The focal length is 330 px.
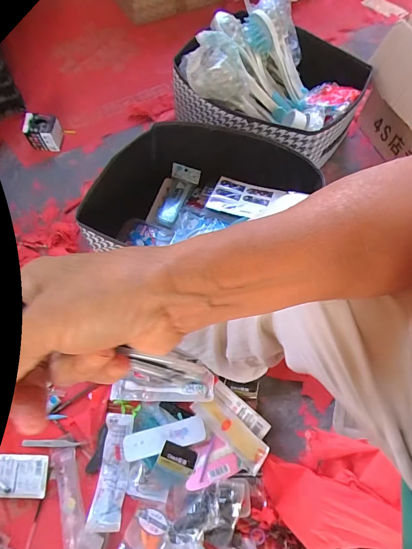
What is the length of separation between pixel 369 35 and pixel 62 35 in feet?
3.303

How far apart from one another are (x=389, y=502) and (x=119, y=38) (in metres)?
1.331

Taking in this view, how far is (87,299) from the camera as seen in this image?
0.144m

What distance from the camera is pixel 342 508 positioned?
0.477m

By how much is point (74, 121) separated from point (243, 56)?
20.24 inches

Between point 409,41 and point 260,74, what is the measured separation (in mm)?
322

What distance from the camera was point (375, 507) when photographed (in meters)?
0.468

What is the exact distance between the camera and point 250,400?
2.075 ft

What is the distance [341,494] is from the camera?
48.7 cm

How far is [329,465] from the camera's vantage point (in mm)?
551

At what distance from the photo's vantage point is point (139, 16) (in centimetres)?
101.4

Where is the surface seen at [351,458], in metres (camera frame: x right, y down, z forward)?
(0.239, 0.301, 0.541)

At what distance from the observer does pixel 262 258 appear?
0.178m

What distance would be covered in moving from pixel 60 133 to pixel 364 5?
47.98 inches

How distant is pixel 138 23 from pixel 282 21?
496 mm

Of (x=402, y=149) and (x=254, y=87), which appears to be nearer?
(x=254, y=87)

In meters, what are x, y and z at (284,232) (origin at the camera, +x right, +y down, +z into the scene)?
(0.044, -0.023, 0.186)

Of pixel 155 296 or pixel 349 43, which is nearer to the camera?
pixel 155 296

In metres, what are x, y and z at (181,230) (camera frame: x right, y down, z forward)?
(-0.053, -0.095, 0.706)

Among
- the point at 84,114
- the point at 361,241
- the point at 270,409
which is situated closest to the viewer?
the point at 361,241

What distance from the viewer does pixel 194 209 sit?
75.7 centimetres

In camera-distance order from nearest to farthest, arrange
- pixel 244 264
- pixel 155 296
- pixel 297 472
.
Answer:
1. pixel 155 296
2. pixel 244 264
3. pixel 297 472

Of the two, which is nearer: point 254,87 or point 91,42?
point 254,87
